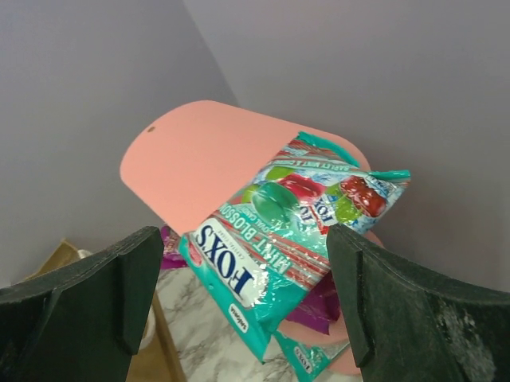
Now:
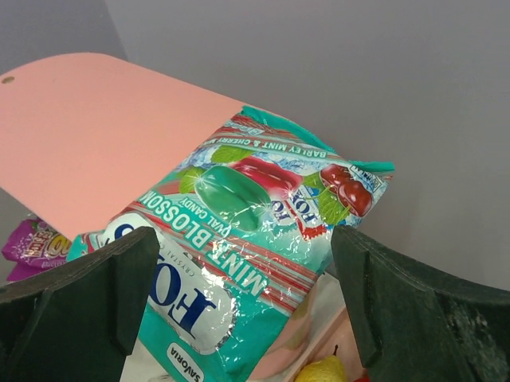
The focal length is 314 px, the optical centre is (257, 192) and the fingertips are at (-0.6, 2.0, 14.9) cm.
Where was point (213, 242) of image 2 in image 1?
[257, 237]
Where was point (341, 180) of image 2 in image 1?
[357, 188]
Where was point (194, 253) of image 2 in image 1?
[244, 244]
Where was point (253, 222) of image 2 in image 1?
[285, 222]
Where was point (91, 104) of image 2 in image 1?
[197, 140]
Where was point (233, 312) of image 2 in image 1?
[265, 283]
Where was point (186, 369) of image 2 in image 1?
[238, 321]
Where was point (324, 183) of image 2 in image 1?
[342, 191]
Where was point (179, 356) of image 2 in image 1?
[235, 312]
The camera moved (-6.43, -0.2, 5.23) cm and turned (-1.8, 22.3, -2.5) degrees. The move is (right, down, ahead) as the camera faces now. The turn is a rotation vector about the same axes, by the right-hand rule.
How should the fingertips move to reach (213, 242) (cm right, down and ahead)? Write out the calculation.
Match in image 1: (257, 237)
Lens distortion: small
With the camera's turn undone = (257, 237) rotated by (1.8, -22.3, 2.5) degrees = (127, 227)
Shift in x = 127 - 213 = -86 px
Pixels from centre = 127 - 257 = -130 px
Depth = (focal length * move right - pixels from centre * move ahead) / shift = (314 * (-6.43) - (-130) * 5.23) / (-86) = (-2019.02 - (-679.9)) / (-86) = -1339.12 / (-86) = 15.6 cm
Right of the camera = (x - centre x) * depth / focal length = (213 - 257) * 15.6 / 314 = -2.2 cm
Down from the camera = (y - centre y) * depth / focal length = (242 - 192) * 15.6 / 314 = 2.5 cm
Offset = (right, down, depth) - fingertips = (-2.2, 2.5, 15.6) - (-0.6, 2.0, 14.9) = (-1.6, 0.5, 0.7) cm
Would closing now pinch that exact spot? yes
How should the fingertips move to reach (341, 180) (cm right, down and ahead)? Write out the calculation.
Match in image 1: (357, 188)
Lens distortion: small
With the camera's turn undone = (357, 188) rotated by (1.8, -22.3, 2.5) degrees = (232, 180)
Shift in x = 232 - 341 = -109 px
Pixels from centre = 232 - 257 = -25 px
Depth = (focal length * move right - pixels from centre * move ahead) / shift = (314 * (-6.43) - (-25) * 5.23) / (-109) = (-2019.02 - (-130.75)) / (-109) = -1888.27 / (-109) = 17.3 cm
Right of the camera = (x - centre x) * depth / focal length = (341 - 257) * 17.3 / 314 = 4.6 cm
Down from the camera = (y - centre y) * depth / focal length = (180 - 192) * 17.3 / 314 = -0.7 cm
Offset = (right, down, depth) - fingertips = (4.6, -0.7, 17.3) - (-0.6, 2.0, 14.9) = (5.2, -2.7, 2.4) cm
Would closing now pinch that exact spot? no
